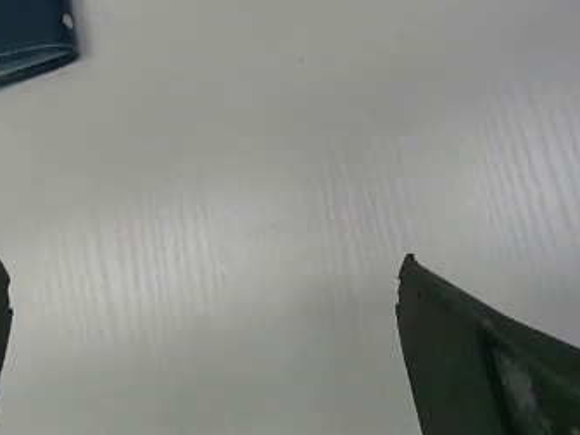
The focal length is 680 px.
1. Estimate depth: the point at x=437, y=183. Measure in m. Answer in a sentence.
The camera is 0.288 metres from the point at x=437, y=183.
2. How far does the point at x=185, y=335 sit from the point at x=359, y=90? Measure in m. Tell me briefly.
About 0.133 metres apart.
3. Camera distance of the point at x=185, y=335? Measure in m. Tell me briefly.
Approximately 0.305 metres.
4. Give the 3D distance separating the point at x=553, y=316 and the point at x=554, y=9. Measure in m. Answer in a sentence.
My estimate is 0.124 metres.
